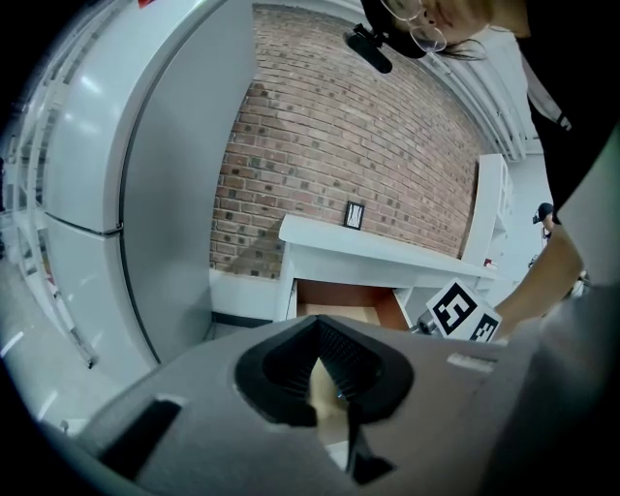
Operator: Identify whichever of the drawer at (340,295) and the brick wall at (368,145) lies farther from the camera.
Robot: The brick wall
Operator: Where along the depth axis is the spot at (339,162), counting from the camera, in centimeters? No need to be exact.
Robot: About 74 centimeters
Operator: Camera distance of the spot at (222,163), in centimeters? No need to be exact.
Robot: About 62 centimeters
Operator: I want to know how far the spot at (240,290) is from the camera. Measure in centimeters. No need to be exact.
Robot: About 80 centimeters
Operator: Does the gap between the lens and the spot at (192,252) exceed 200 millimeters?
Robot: Yes
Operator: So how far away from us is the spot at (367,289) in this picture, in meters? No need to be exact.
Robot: About 0.38 meters
